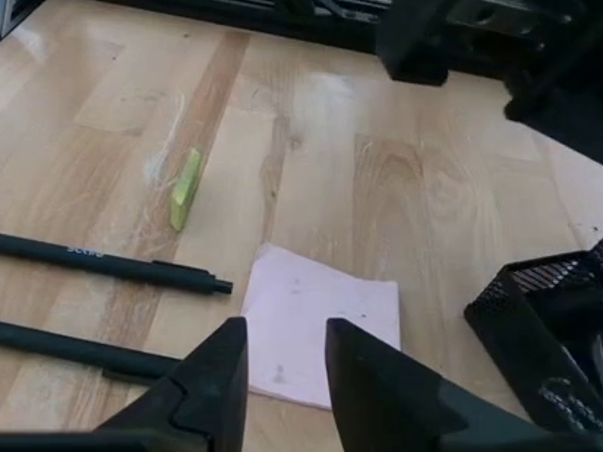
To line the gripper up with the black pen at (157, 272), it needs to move 2 inches left.
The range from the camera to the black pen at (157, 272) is 9 inches.
